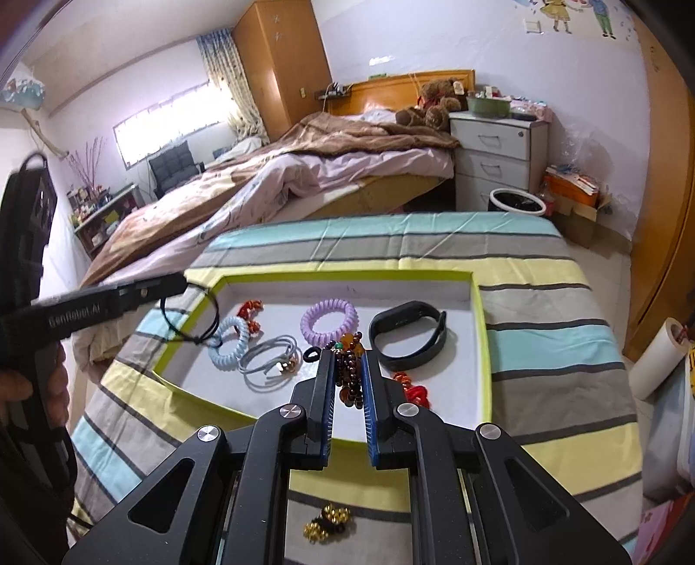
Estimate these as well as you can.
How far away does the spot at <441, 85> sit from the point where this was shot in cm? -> 105.6 cm
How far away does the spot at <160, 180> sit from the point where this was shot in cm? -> 199.1 cm
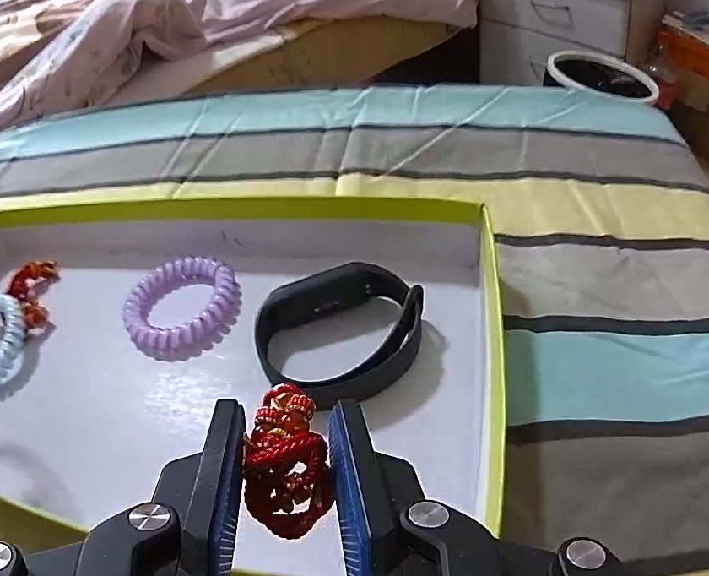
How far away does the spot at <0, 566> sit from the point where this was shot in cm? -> 5.3 cm
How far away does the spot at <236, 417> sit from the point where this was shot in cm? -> 10.7 cm
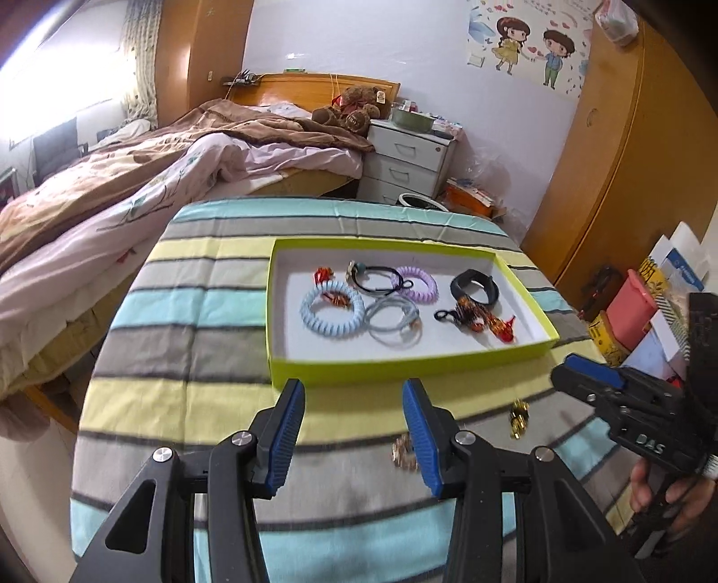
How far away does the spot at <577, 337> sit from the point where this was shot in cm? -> 29.1 cm
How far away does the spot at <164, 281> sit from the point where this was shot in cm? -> 23.3 cm
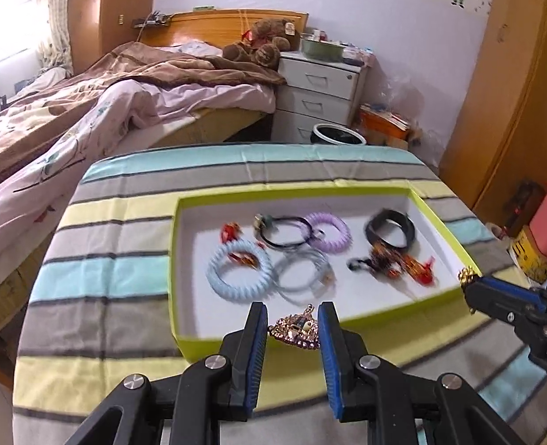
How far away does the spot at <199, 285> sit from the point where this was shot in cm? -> 21.9 cm
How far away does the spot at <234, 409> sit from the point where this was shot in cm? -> 6.1 cm
